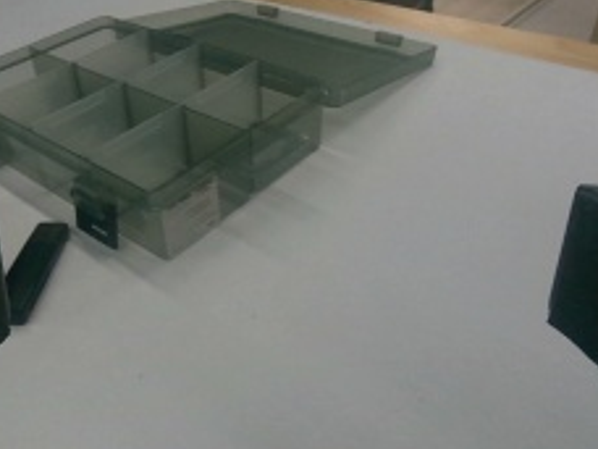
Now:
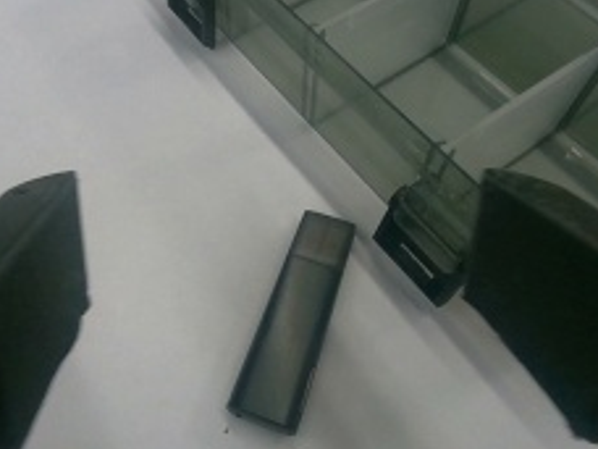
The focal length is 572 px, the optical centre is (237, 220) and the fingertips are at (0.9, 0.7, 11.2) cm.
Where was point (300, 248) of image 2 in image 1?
[32, 237]
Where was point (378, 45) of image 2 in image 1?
[79, 137]
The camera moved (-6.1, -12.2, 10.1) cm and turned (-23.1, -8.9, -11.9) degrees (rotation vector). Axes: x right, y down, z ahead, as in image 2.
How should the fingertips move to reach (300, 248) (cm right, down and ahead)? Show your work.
Same point in image 1: (32, 237)
Lens distortion: small
With the camera's turn undone = (32, 237) rotated by (23.1, 8.9, 11.9) degrees = (141, -35)
Parallax in y = -35 - 248 = -283 px
Pixels from centre = -35 - 220 = -255 px
Depth = (focal length × move down - pixels from centre × move ahead) / parallax = (572 × (-12.2) - (-255) × 10.1) / (-283) = (-6978.4 - (-2575.5)) / (-283) = -4402.9 / (-283) = 15.6 cm
Right of the camera = (x - centre x) × depth / focal length = (300 - 237) × 15.6 / 572 = 1.7 cm
Down from the camera = (y - centre y) × depth / focal length = (248 - 220) × 15.6 / 572 = 0.8 cm
From the fingertips = (right, down, depth) - fingertips = (1.7, 0.8, 15.6) - (0.9, 0.7, 11.2) = (0.8, 0.1, 4.4) cm
Would closing now pinch that exact spot? no
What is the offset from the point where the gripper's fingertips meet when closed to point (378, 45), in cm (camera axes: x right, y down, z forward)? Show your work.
Same point in image 1: (79, 137)
Lens distortion: small
With the camera's turn undone = (79, 137) rotated by (23.1, 8.9, 11.9) degrees = (203, -148)
Parallax in y = -148 - 45 = -193 px
Pixels from centre = -148 - 220 = -368 px
Depth = (focal length × move down - pixels from centre × move ahead) / parallax = (572 × (-12.2) - (-368) × 10.1) / (-193) = (-6978.4 - (-3716.8)) / (-193) = -3261.6 / (-193) = 16.9 cm
Right of the camera = (x - centre x) × depth / focal length = (378 - 237) × 16.9 / 572 = 4.2 cm
Down from the camera = (y - centre y) × depth / focal length = (45 - 220) × 16.9 / 572 = -5.2 cm
From the fingertips = (right, down, depth) - fingertips = (4.2, -5.2, 16.9) - (0.9, 0.7, 11.2) = (3.3, -5.9, 5.7) cm
Would closing now pinch that exact spot? no
